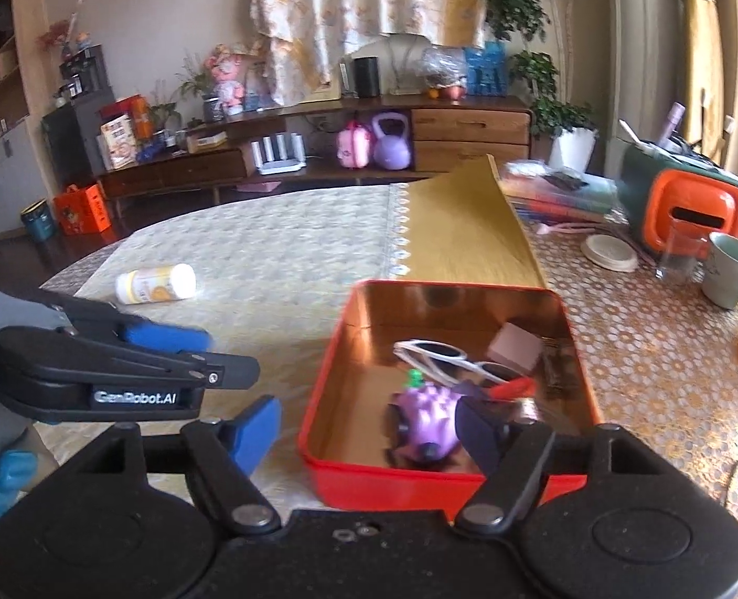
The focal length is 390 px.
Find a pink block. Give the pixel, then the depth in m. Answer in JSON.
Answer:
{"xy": [516, 344], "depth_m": 0.321}

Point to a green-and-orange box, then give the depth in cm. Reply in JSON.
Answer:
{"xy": [686, 205], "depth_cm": 37.8}

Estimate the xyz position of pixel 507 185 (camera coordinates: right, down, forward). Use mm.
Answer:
(214, -178, 561)

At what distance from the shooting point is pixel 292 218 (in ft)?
2.031

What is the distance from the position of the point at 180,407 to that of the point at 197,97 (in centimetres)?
234.7

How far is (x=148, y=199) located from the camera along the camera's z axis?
2287mm

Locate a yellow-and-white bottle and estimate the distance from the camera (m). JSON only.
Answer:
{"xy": [157, 283], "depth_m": 0.439}

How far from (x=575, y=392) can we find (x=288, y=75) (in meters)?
1.954

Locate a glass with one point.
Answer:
(684,250)

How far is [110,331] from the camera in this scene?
7.30 inches

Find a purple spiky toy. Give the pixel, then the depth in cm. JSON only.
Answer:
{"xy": [424, 415], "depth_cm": 23.5}

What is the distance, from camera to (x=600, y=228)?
1.667 ft

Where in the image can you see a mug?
[731, 268]

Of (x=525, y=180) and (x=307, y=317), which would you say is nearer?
(x=307, y=317)

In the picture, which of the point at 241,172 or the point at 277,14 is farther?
the point at 241,172

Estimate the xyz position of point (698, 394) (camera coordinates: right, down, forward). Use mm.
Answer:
(316, 88, 265)

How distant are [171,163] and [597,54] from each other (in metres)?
2.216

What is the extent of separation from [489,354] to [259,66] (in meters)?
2.039

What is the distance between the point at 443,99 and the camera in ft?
5.111

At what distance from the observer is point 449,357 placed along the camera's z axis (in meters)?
0.303

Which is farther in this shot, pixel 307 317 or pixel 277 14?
pixel 277 14

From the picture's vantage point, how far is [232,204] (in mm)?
705

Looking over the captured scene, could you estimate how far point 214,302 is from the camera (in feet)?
1.482
